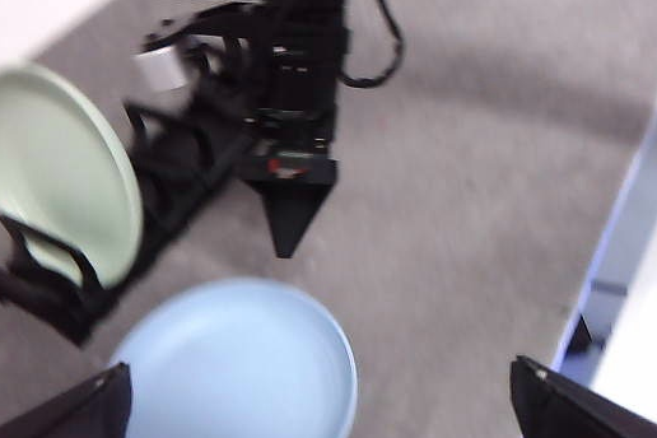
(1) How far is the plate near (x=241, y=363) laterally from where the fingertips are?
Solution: Left 67mm
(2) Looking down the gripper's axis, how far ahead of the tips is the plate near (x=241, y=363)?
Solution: About 302mm
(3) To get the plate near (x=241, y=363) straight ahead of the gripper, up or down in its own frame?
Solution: Down
